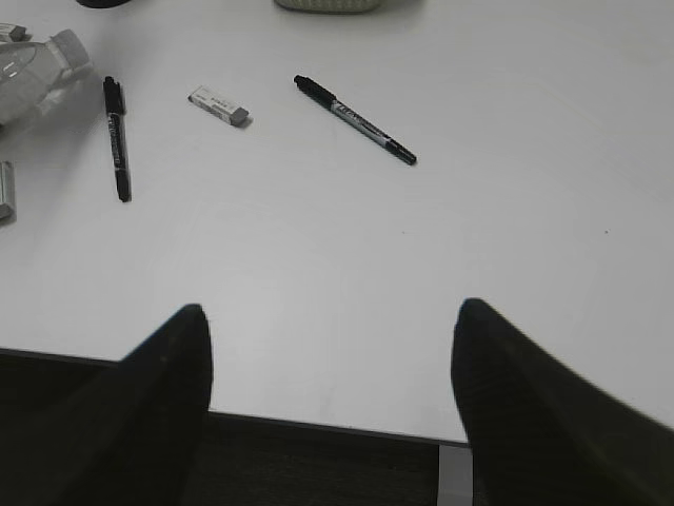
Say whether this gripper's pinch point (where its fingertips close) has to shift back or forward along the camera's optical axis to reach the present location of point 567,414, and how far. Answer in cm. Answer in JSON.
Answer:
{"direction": "back", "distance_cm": 4.6}

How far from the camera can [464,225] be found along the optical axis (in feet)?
1.292

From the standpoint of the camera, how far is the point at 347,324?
14.00 inches

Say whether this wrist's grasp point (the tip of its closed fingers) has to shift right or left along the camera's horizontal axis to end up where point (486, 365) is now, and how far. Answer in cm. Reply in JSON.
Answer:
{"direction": "right", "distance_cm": 2.9}

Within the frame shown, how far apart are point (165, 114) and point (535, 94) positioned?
0.328 meters

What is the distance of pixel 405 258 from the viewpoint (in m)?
0.380

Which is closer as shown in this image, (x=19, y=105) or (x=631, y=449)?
(x=631, y=449)

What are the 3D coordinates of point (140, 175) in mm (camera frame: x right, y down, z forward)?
(-163, -48, 427)

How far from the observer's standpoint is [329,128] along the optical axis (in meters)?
0.447

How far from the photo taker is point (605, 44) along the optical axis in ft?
1.607

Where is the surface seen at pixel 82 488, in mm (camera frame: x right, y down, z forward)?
(-30, 30, 61)

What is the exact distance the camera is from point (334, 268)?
37.7cm

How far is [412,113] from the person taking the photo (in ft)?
1.486

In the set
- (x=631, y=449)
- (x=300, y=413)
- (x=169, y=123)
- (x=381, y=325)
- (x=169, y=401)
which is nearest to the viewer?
(x=631, y=449)

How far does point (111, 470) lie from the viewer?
0.228 ft

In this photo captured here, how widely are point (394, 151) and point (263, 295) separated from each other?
161 millimetres

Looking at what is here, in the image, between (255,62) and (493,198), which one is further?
(255,62)

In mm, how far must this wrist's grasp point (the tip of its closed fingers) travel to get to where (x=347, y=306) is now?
243

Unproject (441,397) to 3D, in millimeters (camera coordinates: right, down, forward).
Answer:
(65, 104, 329)

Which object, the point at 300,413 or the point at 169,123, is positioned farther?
the point at 169,123

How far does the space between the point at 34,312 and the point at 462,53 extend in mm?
419

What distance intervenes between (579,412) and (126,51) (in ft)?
1.744

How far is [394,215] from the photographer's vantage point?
39.9 cm

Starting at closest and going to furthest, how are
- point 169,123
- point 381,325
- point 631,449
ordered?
point 631,449 → point 381,325 → point 169,123

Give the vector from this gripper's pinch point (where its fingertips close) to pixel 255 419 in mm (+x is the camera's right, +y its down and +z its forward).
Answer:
(-52, 91, 206)

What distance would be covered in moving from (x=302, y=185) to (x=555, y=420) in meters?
0.354

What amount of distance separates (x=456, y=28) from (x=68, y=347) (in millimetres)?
435
